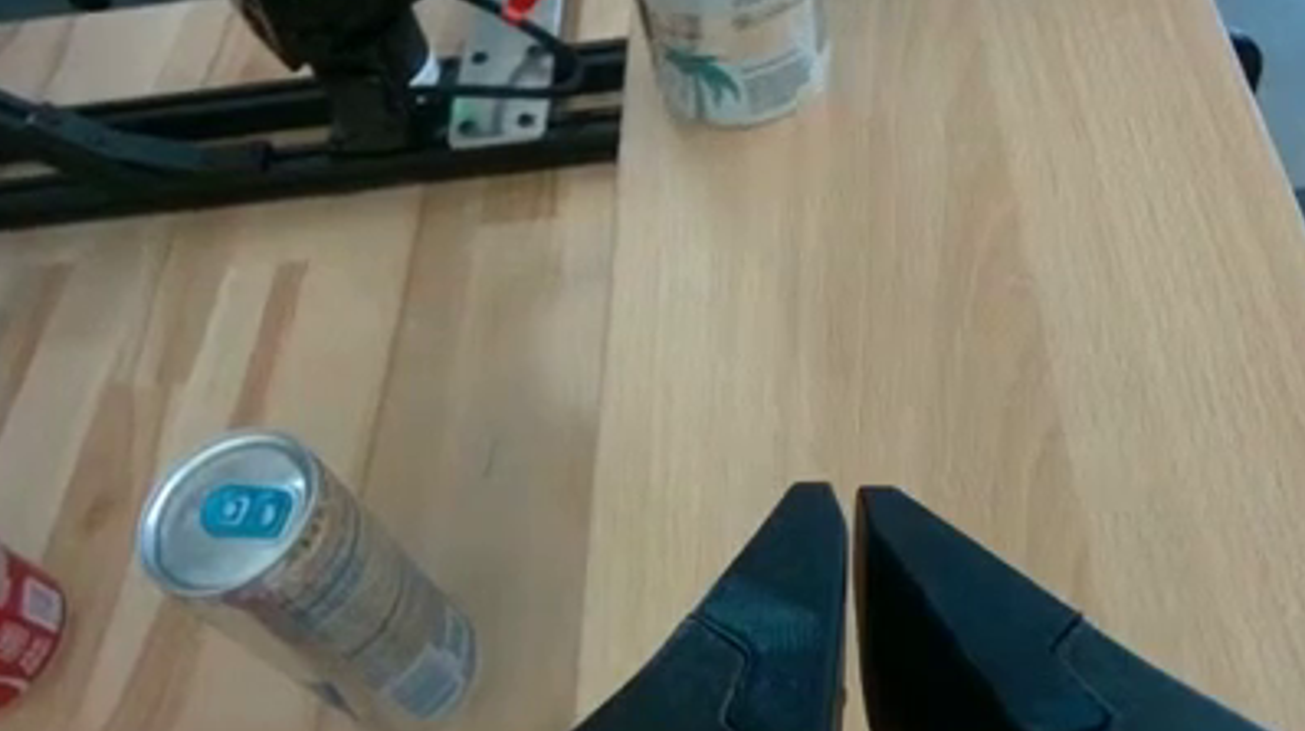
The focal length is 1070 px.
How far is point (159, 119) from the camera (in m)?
0.589
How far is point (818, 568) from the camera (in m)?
0.084
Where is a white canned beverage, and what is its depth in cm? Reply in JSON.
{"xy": [263, 545], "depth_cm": 29.1}
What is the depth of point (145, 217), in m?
0.572
